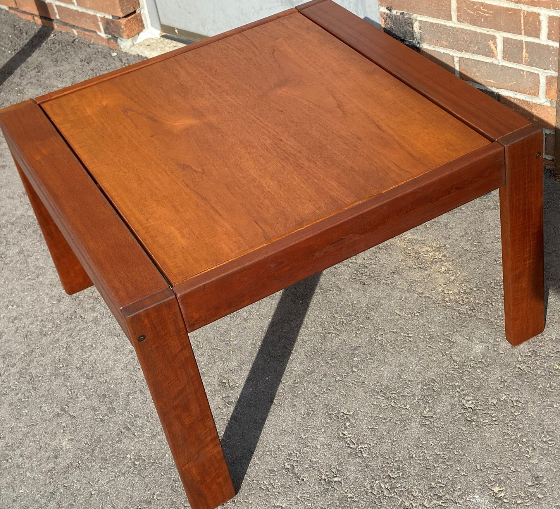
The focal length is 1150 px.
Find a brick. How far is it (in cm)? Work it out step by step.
Position in the image: (499, 76)
Opposite edges: (459, 66), (538, 85)
Span in the image = sqrt((538 - 459)**2 + (85 - 66)**2) = 81 px
Actual span ~ 17.4 cm
Depth = focal length * actual span / span in the image = 1150 * 17.4 / 81 = 247.0 cm
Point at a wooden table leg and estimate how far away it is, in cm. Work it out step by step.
Position in the image: (523, 235)
Opposite edges: (520, 343), (525, 128)
Span in the image = sqrt((525 - 520)**2 + (343 - 128)**2) = 215 px
Actual span ~ 38.0 cm
Depth = focal length * actual span / span in the image = 1150 * 38.0 / 215 = 203.3 cm
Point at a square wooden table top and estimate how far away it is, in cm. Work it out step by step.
Position in the image: (250, 139)
Opposite edges: (82, 159), (482, 136)
Span in the image = sqrt((482 - 82)**2 + (159 - 136)**2) = 401 px
Actual span ~ 70.5 cm
Depth = focal length * actual span / span in the image = 1150 * 70.5 / 401 = 202.2 cm
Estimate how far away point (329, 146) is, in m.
1.989
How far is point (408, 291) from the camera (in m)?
2.350
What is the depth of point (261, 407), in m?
2.174
